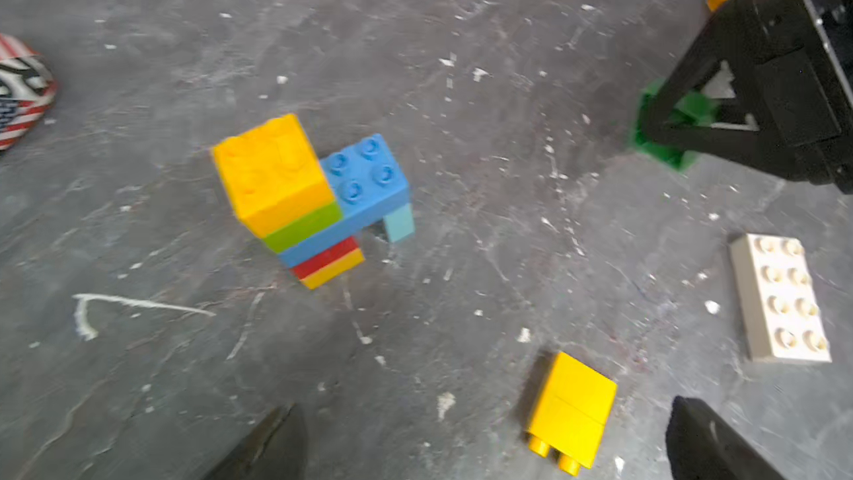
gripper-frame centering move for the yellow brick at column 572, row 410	right by 4.1 cm / down by 9.9 cm
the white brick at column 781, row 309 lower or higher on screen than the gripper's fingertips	higher
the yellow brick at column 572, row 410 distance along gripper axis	8.1 cm
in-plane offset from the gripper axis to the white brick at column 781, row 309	right by 15.9 cm / down by 7.7 cm
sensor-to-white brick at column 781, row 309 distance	23.9 cm
